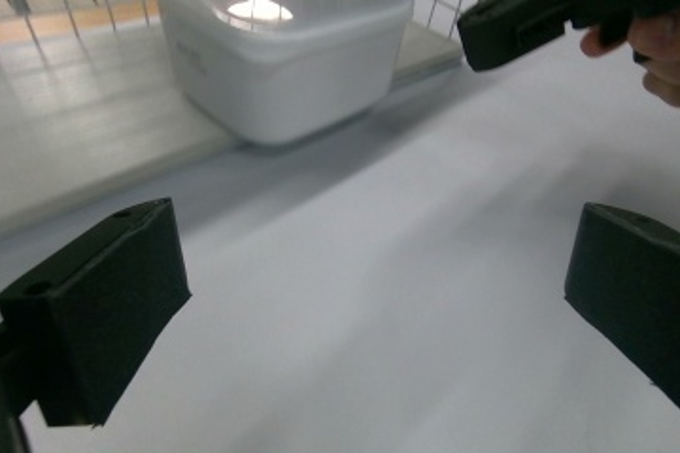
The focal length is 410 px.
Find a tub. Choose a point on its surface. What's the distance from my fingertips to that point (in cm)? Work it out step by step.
Where the fingertips would meet: at (384, 234), depth ≈ 11.2 cm
Tub: at (278, 65), depth ≈ 19.4 cm
Ahead = object depth − fingertip depth = 19.4 − 11.2 = 8.2 cm
Right of the fingertips ≈ -4.3 cm
Down from the fingertips ≈ -7.9 cm
Total distance = √(ahead² + right² + down²) = √(8.2² + (-4.3)² + (-7.9)²) = 12.2 cm
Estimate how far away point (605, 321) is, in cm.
8.5
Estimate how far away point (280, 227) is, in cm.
20.9
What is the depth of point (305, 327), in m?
0.173
